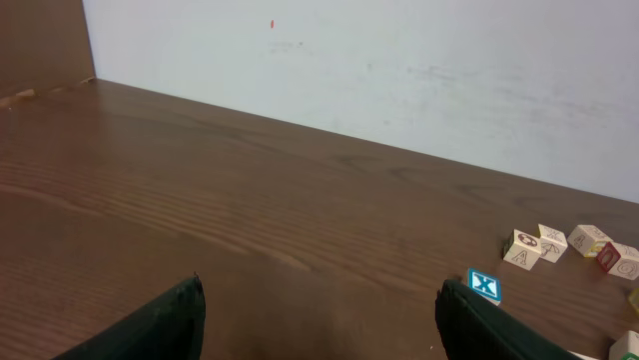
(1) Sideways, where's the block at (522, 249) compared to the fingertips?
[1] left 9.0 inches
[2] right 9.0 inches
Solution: 2
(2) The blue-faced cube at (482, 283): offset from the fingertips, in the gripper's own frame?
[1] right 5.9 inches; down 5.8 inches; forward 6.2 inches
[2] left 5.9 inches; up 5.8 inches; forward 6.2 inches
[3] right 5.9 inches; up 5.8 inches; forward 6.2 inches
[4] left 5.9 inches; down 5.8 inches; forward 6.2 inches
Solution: 1
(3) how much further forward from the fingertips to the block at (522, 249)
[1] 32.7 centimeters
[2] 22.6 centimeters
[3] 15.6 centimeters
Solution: 2
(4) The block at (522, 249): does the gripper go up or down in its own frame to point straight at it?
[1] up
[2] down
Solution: 2
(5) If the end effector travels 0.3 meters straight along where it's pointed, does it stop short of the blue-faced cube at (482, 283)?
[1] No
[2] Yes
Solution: 1
